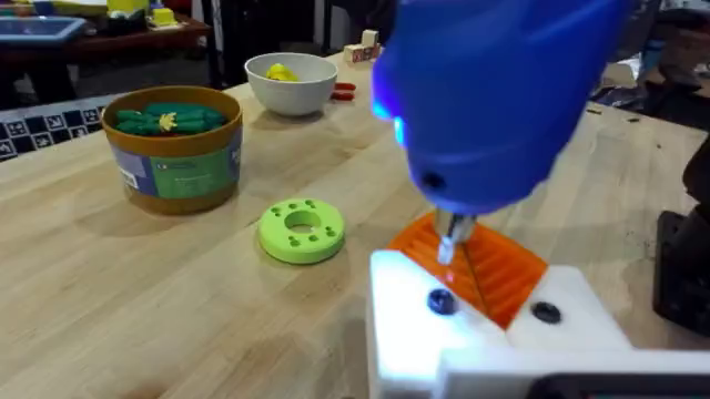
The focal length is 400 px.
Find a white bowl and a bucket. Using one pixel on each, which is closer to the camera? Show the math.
White bowl: at (294, 99), depth ≈ 62.0 cm
Bucket: at (179, 170), depth ≈ 40.1 cm
Comparison: 40.1 < 62.0
Answer: bucket
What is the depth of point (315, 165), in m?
0.550
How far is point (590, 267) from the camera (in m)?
0.429
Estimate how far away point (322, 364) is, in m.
0.313
